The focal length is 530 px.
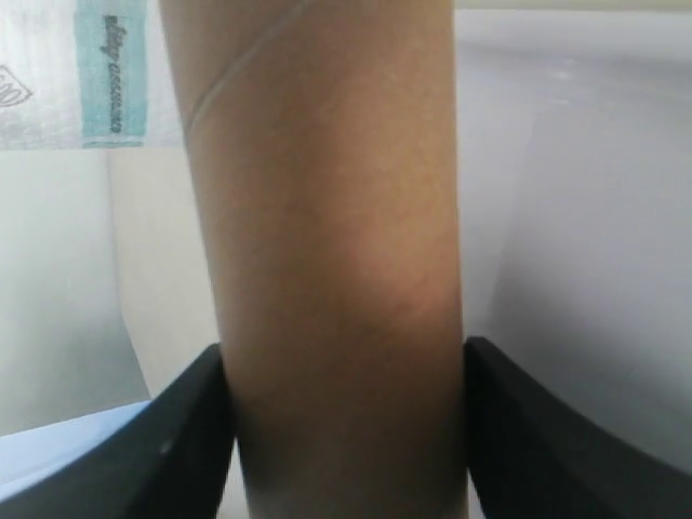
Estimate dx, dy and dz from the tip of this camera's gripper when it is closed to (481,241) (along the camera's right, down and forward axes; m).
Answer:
(0.036, -0.031, 0.018)

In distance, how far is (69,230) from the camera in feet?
2.441

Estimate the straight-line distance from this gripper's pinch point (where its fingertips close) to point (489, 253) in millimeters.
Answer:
49

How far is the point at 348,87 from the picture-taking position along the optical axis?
7.3 cm

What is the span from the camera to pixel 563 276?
4.62 inches

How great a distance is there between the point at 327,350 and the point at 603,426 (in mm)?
67

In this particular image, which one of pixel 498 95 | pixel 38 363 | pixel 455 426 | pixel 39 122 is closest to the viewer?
pixel 455 426

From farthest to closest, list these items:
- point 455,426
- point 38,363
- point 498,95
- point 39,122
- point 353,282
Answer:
1. point 38,363
2. point 39,122
3. point 498,95
4. point 455,426
5. point 353,282

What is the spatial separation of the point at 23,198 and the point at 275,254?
2.429ft

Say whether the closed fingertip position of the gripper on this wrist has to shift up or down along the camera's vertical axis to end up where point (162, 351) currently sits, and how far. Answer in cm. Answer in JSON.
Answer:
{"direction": "down", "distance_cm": 8.4}

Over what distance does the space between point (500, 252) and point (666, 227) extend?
0.040 meters

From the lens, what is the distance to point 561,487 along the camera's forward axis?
0.242 feet

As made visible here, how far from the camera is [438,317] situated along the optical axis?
9.0 cm

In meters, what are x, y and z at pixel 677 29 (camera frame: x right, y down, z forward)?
(0.058, -0.036, 0.094)

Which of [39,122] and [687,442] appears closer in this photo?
[687,442]

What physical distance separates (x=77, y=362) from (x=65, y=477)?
0.859m

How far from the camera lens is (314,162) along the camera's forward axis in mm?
75

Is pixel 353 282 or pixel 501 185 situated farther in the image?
pixel 501 185

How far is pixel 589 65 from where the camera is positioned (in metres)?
0.108

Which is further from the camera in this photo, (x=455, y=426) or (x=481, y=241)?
(x=481, y=241)

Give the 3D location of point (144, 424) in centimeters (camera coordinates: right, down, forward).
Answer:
(-3.1, 2.9, 8.2)

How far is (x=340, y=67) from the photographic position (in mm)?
72

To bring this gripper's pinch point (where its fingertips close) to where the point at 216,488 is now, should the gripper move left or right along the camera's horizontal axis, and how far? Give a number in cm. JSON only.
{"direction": "left", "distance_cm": 2.5}

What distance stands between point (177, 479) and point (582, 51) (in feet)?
0.361

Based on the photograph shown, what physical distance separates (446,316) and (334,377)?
22 millimetres

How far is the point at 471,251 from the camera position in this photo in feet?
0.464

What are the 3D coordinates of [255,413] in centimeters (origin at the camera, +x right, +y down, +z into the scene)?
(-1.6, 3.1, 9.5)
